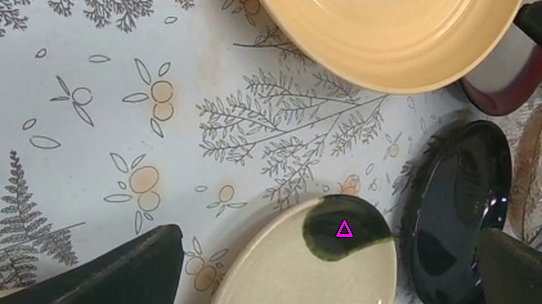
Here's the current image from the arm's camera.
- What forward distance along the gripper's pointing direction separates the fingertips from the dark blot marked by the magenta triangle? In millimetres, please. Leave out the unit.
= 85
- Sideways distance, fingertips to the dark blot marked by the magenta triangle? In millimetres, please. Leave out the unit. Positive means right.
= 7
